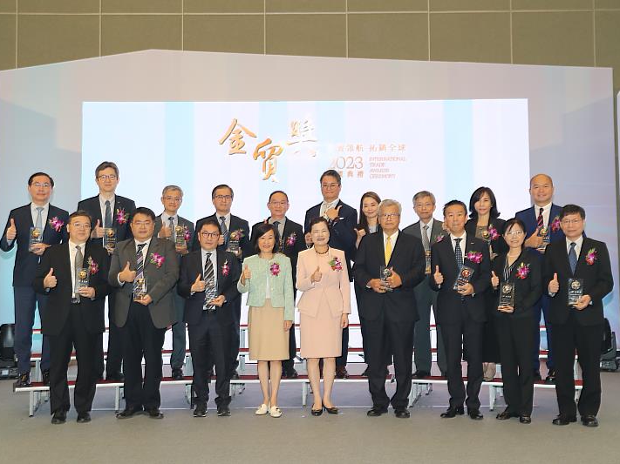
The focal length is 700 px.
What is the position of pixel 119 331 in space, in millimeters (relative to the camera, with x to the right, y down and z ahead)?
(-1386, 721, 5060)

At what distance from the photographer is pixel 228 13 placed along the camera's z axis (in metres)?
8.46

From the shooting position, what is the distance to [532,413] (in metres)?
5.13

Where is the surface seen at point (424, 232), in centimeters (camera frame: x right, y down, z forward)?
(93, 1, 572)

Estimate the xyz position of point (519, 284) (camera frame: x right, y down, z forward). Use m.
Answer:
(1.42, 0.36, 4.77)

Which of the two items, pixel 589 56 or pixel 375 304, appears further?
pixel 589 56

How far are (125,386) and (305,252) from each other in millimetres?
1622

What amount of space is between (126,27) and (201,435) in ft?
18.8

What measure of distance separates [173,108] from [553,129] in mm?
4101

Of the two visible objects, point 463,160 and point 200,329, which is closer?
point 200,329

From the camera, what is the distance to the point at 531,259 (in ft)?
15.7

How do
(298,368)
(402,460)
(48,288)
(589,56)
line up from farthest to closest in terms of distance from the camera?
(589,56) > (298,368) > (48,288) > (402,460)

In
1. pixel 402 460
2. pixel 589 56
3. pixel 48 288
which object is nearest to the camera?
pixel 402 460

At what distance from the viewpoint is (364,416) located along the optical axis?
16.3 ft

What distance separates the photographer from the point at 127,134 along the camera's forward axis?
742 cm

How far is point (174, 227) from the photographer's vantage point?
5.62 metres

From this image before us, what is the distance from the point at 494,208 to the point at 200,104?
3566 mm

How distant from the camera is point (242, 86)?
7593 millimetres

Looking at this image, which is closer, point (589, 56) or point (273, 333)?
point (273, 333)

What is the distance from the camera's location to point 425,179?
7.48 meters

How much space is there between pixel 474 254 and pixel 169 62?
427cm

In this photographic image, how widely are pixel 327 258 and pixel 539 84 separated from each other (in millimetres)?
3918

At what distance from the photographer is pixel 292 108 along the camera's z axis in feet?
24.8
